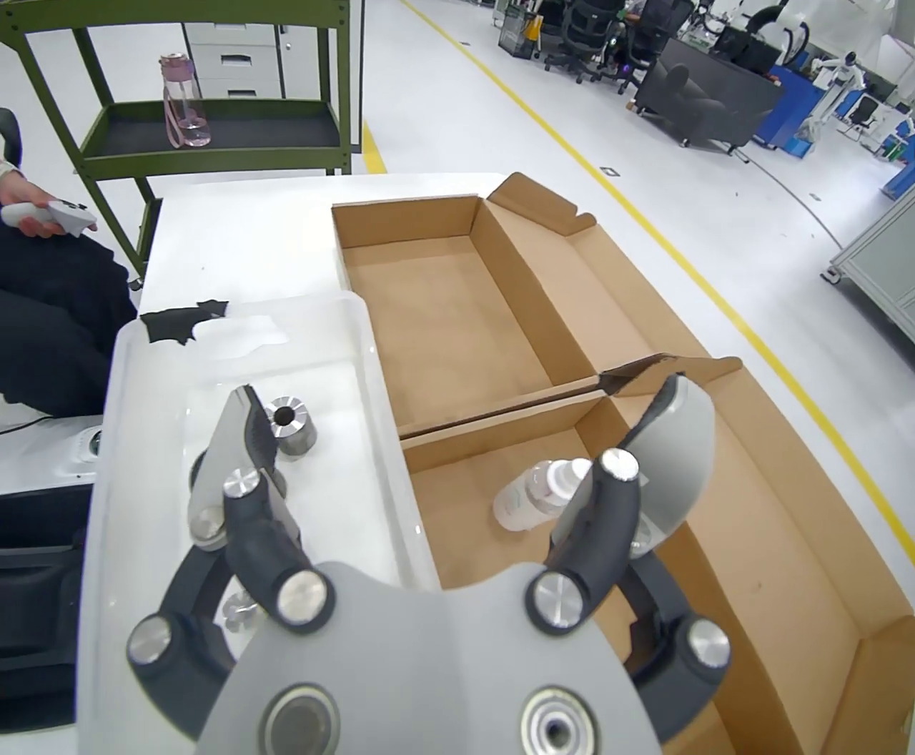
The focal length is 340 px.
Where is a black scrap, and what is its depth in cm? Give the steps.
Pixel: (183, 322)
Edge pixels: (147, 332), (223, 317)
Span in the image = √((223 - 147)² + (332 - 317)²) = 77 px
Actual span ≈ 6.2 cm
Distance from the camera = focal length × actual span / span in the image = 340 × 6.2 / 77 = 27.4 cm
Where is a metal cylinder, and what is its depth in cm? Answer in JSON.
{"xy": [289, 425], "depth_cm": 28.5}
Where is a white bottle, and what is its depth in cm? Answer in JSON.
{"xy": [538, 492], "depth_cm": 23.2}
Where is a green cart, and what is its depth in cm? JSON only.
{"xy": [213, 137], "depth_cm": 91.2}
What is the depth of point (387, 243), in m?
0.49
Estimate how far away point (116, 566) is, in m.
0.20
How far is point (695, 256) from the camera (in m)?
1.72
